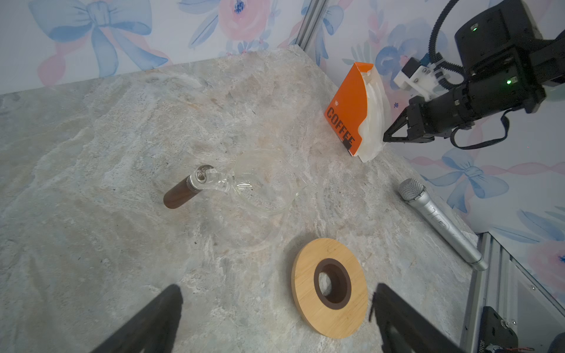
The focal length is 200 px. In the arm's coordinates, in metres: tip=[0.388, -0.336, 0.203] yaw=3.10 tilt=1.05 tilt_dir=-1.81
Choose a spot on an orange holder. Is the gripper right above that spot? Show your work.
Orange holder: pixel (348, 104)
Spot straight below the gripper: (227, 305)
Offset right in the picture ≈ 0.203 m
Offset up in the picture ≈ 0.345 m
Picture right, in the arm's axes = (cos(yaw), sin(yaw)) = (cos(3.10), sin(3.10)) = (-0.999, 0.042)
Picture up, in the arm's axes = (-sin(yaw), cos(yaw)) = (-0.042, -0.999)
Move = offset right × picture right + offset up × picture up = 0.203 × (-0.999, 0.042) + 0.345 × (-0.042, -0.999) = (-0.217, -0.336) m
New position = tip + move = (0.388, -0.336) + (-0.217, -0.336) = (0.171, -0.672) m
Length of the move = √((-0.217)² + (-0.336)²) = 0.400 m
Lined up (within 0.02 m)? 0.400 ≥ 0.02, so no
